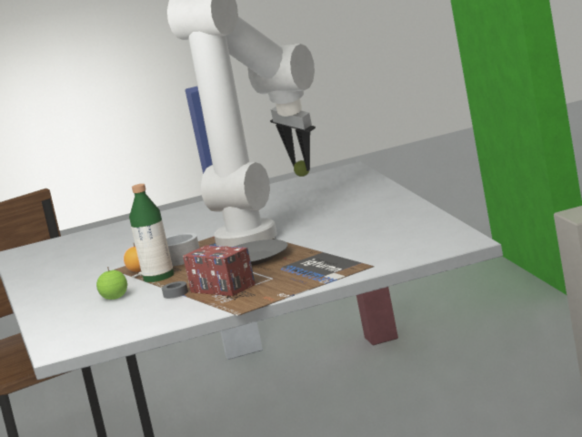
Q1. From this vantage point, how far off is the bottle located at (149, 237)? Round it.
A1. 3.8 m

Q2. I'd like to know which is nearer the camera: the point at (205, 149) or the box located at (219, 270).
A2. The box located at (219, 270)

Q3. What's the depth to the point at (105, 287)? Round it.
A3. 3.7 m

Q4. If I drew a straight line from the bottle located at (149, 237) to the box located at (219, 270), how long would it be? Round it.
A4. 0.3 m

